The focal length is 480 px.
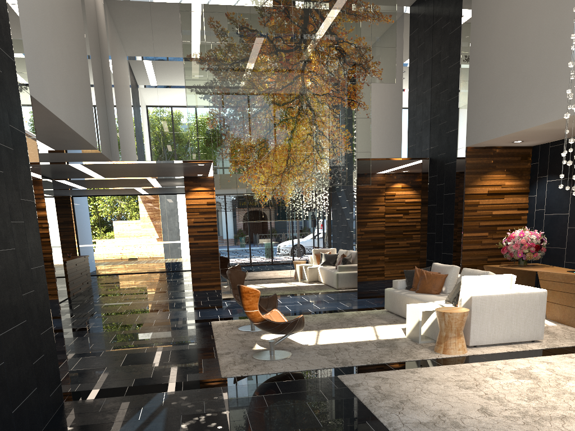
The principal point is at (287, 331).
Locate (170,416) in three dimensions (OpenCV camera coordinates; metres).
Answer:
(-1.02, 0.73, 4.20)

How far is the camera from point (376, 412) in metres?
4.10

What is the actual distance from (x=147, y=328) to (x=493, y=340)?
5.21 m

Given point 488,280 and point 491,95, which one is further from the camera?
point 491,95

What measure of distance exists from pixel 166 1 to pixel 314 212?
4410 millimetres

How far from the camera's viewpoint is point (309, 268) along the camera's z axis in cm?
980

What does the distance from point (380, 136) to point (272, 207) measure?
2.87 meters

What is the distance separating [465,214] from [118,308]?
7025 millimetres

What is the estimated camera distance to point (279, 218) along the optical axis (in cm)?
857

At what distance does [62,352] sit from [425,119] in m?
8.25

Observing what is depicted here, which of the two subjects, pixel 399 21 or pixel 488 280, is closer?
pixel 488 280

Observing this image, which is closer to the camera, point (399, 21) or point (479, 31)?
point (479, 31)

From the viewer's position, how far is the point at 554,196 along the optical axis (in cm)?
825

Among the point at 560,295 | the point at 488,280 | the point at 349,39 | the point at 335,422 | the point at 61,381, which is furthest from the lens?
the point at 349,39

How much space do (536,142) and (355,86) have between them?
3.25 meters

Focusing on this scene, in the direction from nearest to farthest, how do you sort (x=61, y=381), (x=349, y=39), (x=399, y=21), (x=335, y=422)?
(x=335, y=422) < (x=61, y=381) < (x=349, y=39) < (x=399, y=21)

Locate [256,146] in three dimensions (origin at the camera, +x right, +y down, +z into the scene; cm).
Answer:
(-52, -316, 824)

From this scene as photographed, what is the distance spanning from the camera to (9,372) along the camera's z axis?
134 inches

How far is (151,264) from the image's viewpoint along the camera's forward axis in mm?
17971

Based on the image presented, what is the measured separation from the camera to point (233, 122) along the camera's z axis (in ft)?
26.6

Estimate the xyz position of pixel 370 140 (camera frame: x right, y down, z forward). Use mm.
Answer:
(1468, -3391, 8582)

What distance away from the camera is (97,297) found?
11796 mm

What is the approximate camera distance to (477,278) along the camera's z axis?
6.06 m
